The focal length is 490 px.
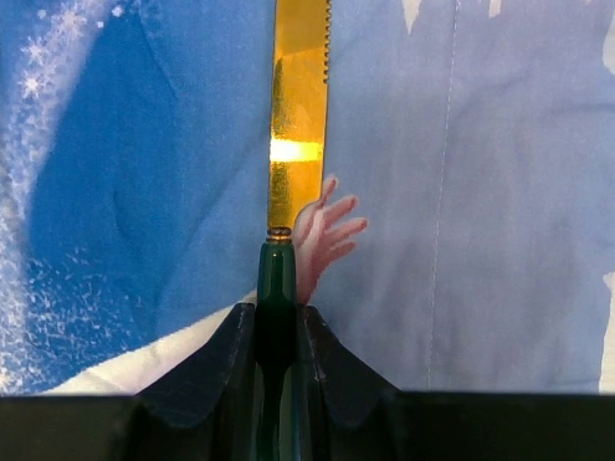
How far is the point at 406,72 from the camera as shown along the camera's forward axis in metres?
0.141

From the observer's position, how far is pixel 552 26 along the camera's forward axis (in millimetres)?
140

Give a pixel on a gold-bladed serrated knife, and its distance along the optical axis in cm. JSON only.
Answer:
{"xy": [298, 100], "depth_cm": 13.9}

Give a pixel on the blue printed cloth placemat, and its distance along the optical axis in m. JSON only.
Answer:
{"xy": [68, 137], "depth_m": 0.143}

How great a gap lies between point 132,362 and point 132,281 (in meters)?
0.027

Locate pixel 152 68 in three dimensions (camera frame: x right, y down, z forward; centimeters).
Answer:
(-4.5, -4.7, 14.1)

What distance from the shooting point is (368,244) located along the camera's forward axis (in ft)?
0.481

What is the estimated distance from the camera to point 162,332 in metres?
0.150

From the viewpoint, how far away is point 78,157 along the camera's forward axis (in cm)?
14.4

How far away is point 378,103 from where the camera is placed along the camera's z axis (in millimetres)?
142

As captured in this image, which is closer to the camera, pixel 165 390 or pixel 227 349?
pixel 165 390

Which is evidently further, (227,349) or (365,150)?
(365,150)

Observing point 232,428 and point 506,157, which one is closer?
point 232,428

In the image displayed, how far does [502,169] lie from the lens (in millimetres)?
144

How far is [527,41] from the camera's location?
0.140 metres

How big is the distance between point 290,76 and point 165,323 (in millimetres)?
83

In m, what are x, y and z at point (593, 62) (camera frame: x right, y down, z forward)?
(0.079, -0.046, 0.141)

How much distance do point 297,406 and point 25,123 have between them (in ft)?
0.384

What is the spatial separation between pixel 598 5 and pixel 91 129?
147 mm
